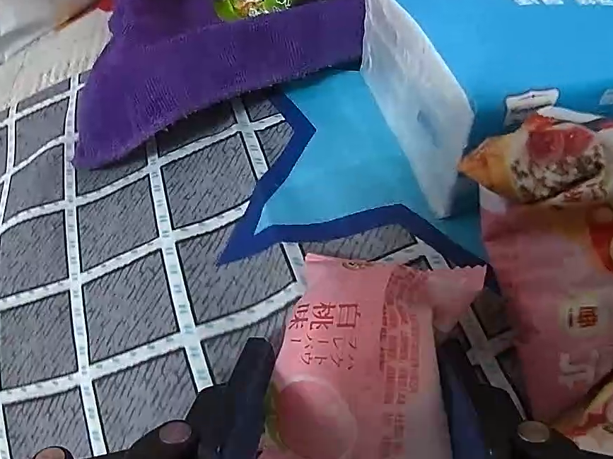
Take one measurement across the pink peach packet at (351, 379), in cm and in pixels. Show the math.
Physical size ≈ 4.1 cm
Edge pixels: (274, 371), (441, 390)
Size in pixels = sqrt((441 - 274)^2 + (390 - 371)^2) = 168 px
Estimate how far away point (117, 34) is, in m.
0.16
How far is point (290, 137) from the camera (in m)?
0.17
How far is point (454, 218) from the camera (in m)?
0.15
